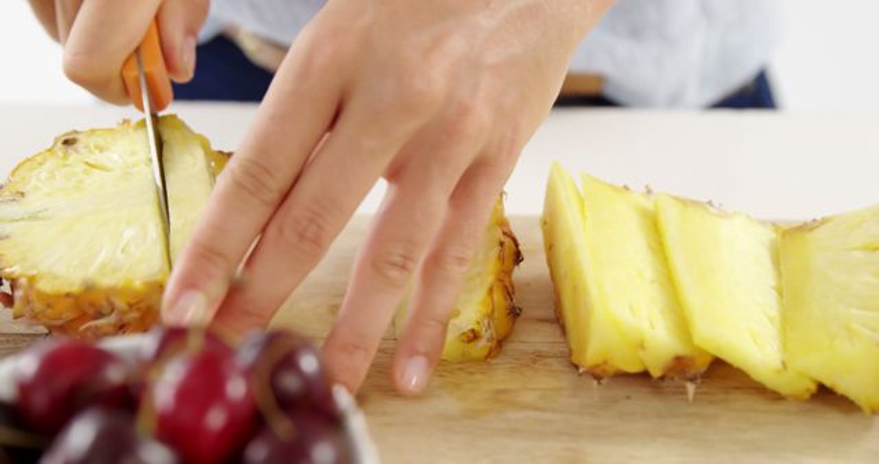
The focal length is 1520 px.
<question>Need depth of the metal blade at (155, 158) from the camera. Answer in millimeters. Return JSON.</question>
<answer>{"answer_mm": 554}</answer>
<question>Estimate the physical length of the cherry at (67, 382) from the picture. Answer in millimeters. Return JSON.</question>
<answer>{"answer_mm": 25}</answer>
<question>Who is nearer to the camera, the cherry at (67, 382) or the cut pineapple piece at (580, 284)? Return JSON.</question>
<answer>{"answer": "cherry"}</answer>
